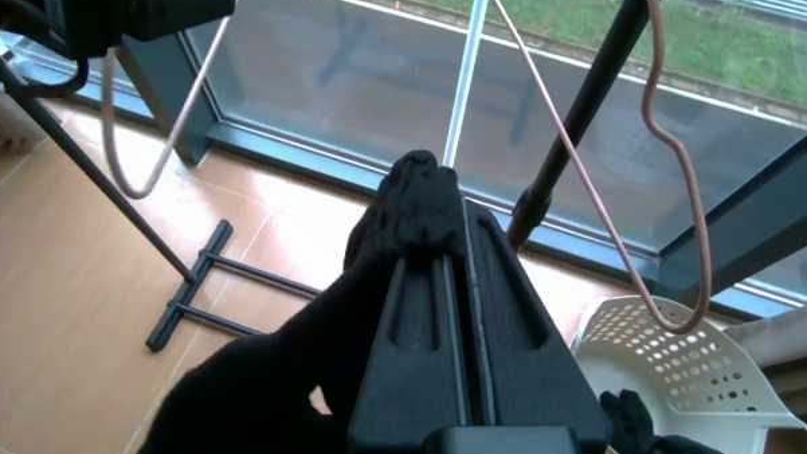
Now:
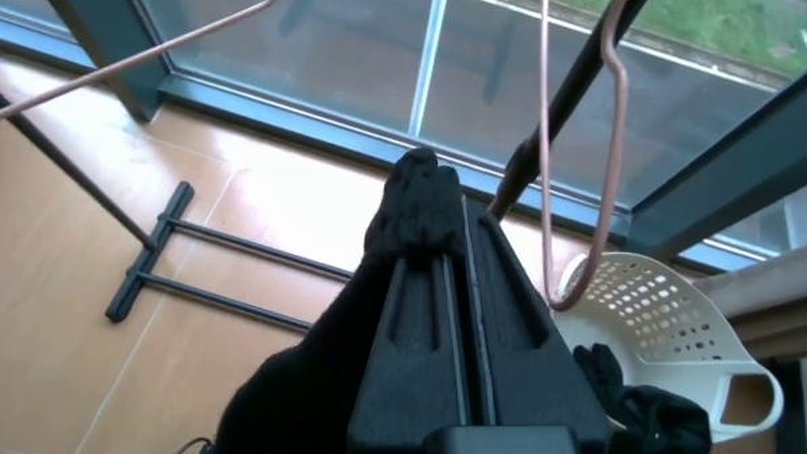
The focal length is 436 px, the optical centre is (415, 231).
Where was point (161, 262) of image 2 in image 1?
[199, 295]
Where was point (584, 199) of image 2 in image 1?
[607, 241]
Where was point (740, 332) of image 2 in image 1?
[776, 383]
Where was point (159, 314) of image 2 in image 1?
[194, 345]
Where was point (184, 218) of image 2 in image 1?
[222, 254]
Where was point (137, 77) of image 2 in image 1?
[188, 124]
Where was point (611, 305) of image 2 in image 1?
[639, 350]
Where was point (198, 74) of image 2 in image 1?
[242, 122]
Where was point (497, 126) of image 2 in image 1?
[521, 170]
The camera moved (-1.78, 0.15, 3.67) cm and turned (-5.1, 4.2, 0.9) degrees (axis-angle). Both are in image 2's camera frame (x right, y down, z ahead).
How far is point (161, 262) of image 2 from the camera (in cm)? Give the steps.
In image 1: (199, 295)
Lens distortion: small
Corrected for the turn = (199, 295) rotated by (5.1, -4.2, -0.9) degrees = (161, 261)
Shift in y = 261 - 262 = -1 px, too small to triangulate
Depth ≈ 114.7 cm
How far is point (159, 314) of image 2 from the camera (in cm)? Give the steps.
In image 1: (194, 345)
Lens distortion: small
Corrected for the turn = (194, 345) rotated by (5.1, -4.2, -0.9) degrees = (159, 312)
Shift in y = 312 - 314 = -2 px, too small to triangulate
Depth ≈ 109.2 cm
